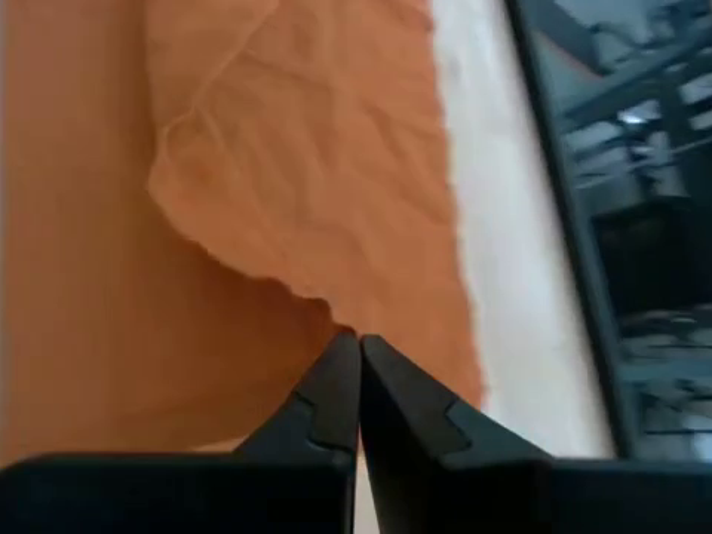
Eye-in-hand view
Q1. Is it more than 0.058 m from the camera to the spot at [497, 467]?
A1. No.

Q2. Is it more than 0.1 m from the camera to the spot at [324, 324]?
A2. Yes.

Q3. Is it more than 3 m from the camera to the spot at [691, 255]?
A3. No.

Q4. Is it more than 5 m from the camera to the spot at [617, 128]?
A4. No.

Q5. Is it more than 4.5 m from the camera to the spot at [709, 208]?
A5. No.

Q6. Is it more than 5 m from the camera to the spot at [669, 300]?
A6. No.

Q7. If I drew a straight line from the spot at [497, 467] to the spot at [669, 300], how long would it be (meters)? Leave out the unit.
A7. 2.48

